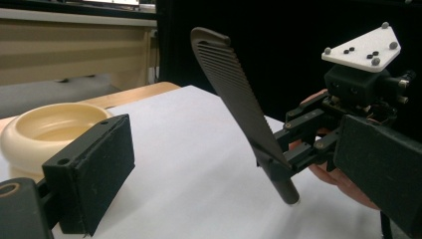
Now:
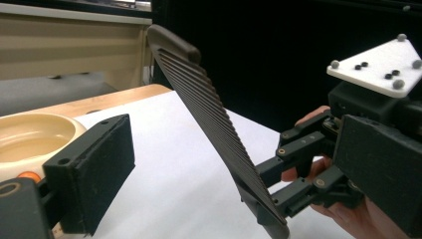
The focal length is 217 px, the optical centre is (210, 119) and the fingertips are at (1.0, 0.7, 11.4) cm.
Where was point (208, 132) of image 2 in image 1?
[232, 109]
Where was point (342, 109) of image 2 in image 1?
[337, 87]
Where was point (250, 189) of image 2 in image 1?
[264, 149]
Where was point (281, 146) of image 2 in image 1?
[287, 122]
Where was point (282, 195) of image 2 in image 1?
[289, 155]
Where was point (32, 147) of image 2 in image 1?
[70, 133]
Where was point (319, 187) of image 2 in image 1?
[319, 148]
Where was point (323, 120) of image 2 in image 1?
[323, 99]
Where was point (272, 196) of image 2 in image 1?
[282, 154]
